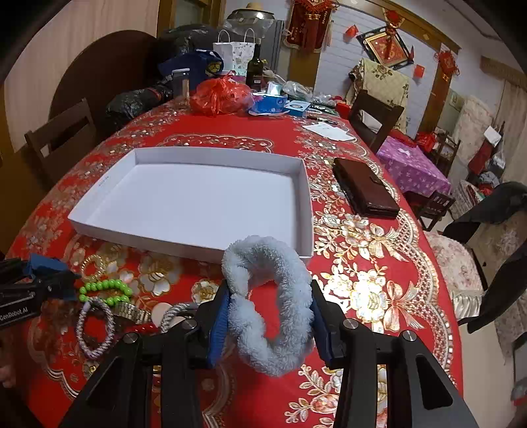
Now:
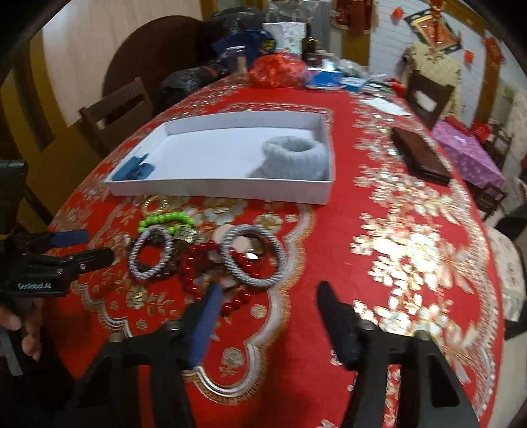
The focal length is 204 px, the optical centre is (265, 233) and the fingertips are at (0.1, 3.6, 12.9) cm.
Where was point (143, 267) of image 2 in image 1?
[91, 342]
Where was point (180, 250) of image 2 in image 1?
[123, 325]
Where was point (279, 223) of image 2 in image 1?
[217, 290]
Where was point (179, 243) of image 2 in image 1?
[121, 319]
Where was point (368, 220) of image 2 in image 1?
[310, 277]
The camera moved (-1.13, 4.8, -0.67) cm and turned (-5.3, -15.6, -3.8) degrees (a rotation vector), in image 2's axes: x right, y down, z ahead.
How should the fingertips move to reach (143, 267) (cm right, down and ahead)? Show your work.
In image 1: (91, 342)
Lens distortion: too large to triangulate
Depth ≈ 17.9 cm
Right of the camera ≈ -12.4 cm
Down from the camera ≈ 3.4 cm
Offset = (right, down, depth) − fingertips = (-12.4, 3.4, 17.9) − (0.1, 3.6, 12.9) = (-12.5, -0.2, 5.0) cm
Would the fingertips close on that exact spot? no
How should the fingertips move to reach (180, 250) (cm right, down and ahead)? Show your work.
In image 1: (123, 325)
Lens distortion: too large to triangulate
Depth ≈ 18.7 cm
Right of the camera ≈ -8.3 cm
Down from the camera ≈ 1.6 cm
Offset = (right, down, depth) − fingertips = (-8.3, 1.6, 18.7) − (0.1, 3.6, 12.9) = (-8.4, -2.0, 5.8) cm
Would the fingertips close on that exact spot? no
